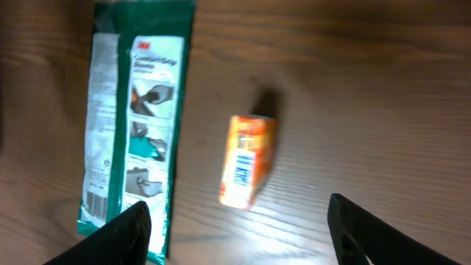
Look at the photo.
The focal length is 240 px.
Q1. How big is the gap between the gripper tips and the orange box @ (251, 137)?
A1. Something like 9.5 centimetres.

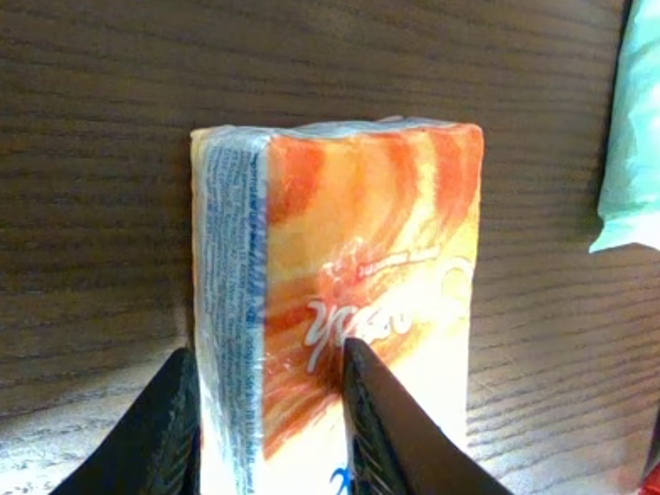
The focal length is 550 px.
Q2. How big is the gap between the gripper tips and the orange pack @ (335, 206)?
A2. Something like 3.6 centimetres.

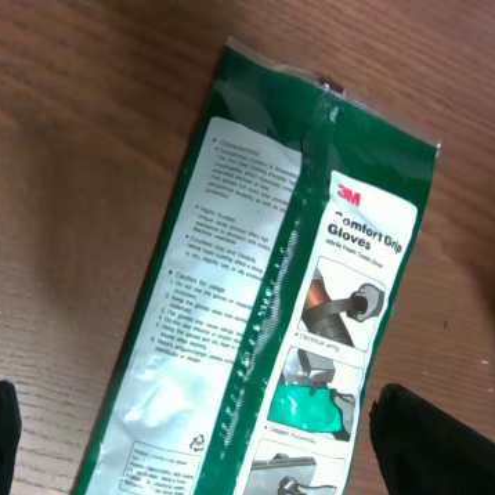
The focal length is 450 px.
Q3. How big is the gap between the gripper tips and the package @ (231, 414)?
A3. Something like 13.1 centimetres.

